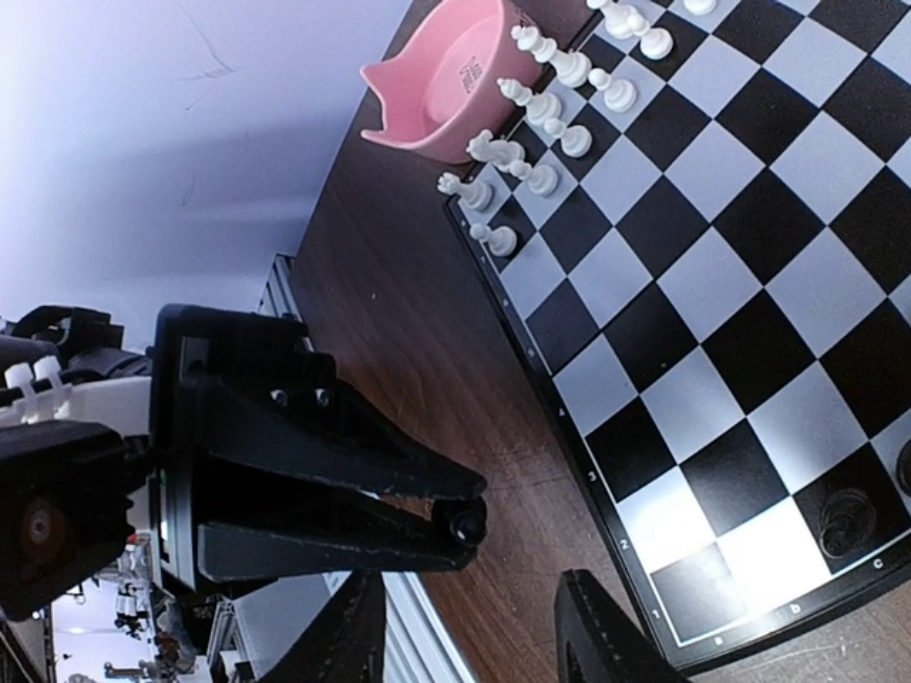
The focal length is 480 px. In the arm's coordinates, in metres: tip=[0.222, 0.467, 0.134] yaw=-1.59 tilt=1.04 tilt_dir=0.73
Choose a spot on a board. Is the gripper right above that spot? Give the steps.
Board: at (703, 298)
Spot straight below the gripper: (681, 531)
Error right in the picture: about 0.019 m
Error up in the picture: about 0.083 m
Picture right, in the arm's axes = (cos(yaw), sin(yaw)) = (cos(-1.59), sin(-1.59)) = (-0.019, -1.000)
Picture up, in the arm's axes = (-sin(yaw), cos(yaw)) = (1.000, -0.019)
Move = error right * picture right + error up * picture up = 0.019 * (-0.019, -1.000) + 0.083 * (1.000, -0.019) = (0.083, -0.021) m
New position = tip + move = (0.222, 0.467) + (0.083, -0.021) = (0.305, 0.446) m
Length of the move = sqrt(0.083^2 + (-0.021)^2) = 0.086 m
Lined up (within 0.02 m)? 0.086 >= 0.02, so no
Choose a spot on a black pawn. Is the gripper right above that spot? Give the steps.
Black pawn: at (849, 512)
Spot straight below the gripper: (681, 531)
Error right in the picture: about 0.063 m
Error up in the picture: about 0.003 m
Picture right, in the arm's axes = (cos(yaw), sin(yaw)) = (cos(-1.59), sin(-1.59)) = (-0.019, -1.000)
Picture up, in the arm's axes = (-sin(yaw), cos(yaw)) = (1.000, -0.019)
Move = error right * picture right + error up * picture up = 0.063 * (-0.019, -1.000) + 0.003 * (1.000, -0.019) = (0.002, -0.063) m
New position = tip + move = (0.222, 0.467) + (0.002, -0.063) = (0.224, 0.404) m
Length of the move = sqrt(0.002^2 + (-0.063)^2) = 0.063 m
Lined up (within 0.02 m)? 0.063 >= 0.02, so no
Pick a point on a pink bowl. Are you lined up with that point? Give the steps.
Pink bowl: at (437, 91)
Spot straight below the gripper: (681, 531)
Error right in the picture: about -0.138 m
Error up in the picture: about 0.297 m
Picture right, in the arm's axes = (cos(yaw), sin(yaw)) = (cos(-1.59), sin(-1.59)) = (-0.019, -1.000)
Picture up, in the arm's axes = (-sin(yaw), cos(yaw)) = (1.000, -0.019)
Move = error right * picture right + error up * picture up = -0.138 * (-0.019, -1.000) + 0.297 * (1.000, -0.019) = (0.300, 0.132) m
New position = tip + move = (0.222, 0.467) + (0.300, 0.132) = (0.522, 0.599) m
Length of the move = sqrt(0.300^2 + 0.132^2) = 0.328 m
Lined up (within 0.02 m)? 0.328 >= 0.02, so no
